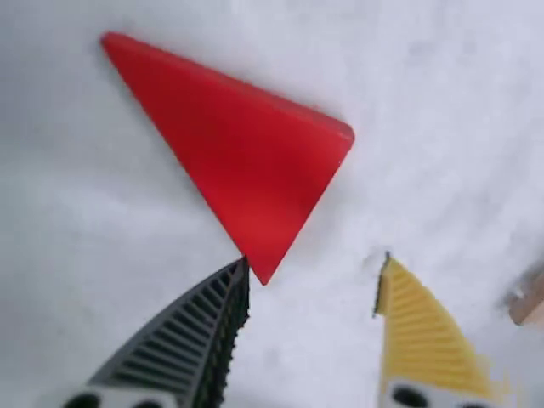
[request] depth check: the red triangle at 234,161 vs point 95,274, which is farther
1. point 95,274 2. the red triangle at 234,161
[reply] 1.
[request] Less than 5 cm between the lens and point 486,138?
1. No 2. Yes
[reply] 1.
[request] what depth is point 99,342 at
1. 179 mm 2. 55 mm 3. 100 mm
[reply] 1.
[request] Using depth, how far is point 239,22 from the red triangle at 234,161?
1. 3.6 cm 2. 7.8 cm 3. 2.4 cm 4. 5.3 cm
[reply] 1.
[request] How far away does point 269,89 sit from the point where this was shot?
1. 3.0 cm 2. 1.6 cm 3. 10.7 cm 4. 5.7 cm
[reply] 3.
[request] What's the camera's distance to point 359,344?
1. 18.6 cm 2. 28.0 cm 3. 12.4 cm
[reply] 1.
